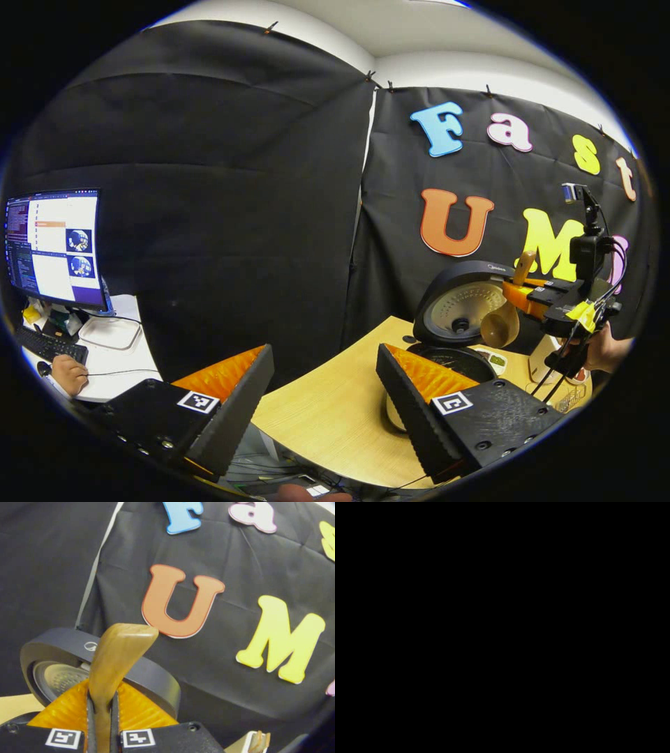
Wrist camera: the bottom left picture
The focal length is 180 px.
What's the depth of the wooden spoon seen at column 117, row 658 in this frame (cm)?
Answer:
9.9 cm
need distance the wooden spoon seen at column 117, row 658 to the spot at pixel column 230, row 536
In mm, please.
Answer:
835 mm
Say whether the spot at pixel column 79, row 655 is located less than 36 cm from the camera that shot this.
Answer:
yes
